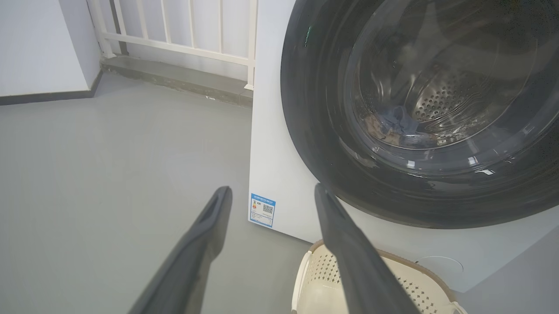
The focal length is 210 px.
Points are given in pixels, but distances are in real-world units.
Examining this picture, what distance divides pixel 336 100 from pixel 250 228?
1.407ft

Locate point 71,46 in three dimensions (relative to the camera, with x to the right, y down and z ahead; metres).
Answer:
(-1.058, -0.621, 1.004)

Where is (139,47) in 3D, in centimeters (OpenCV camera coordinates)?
(-94.9, -81.3, 137.7)

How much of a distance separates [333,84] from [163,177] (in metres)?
0.649

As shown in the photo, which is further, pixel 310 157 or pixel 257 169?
pixel 257 169

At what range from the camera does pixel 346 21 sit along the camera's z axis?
27.9 centimetres

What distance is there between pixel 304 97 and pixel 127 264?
55.0 cm

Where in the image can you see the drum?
(441, 98)

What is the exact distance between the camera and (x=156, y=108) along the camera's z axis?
1.111 meters

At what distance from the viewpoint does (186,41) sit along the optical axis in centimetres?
120.9

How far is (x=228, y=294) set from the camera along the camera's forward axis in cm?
46.7

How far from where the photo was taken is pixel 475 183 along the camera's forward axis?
0.339 meters

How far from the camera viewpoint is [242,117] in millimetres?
1123

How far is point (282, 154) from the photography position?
1.450ft

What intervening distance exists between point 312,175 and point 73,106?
132.4 cm

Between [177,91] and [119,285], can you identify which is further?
[177,91]

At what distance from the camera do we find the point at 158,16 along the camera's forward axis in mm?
1158

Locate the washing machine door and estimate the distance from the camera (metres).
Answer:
(312, 130), 0.361 metres

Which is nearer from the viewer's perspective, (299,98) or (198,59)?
(299,98)
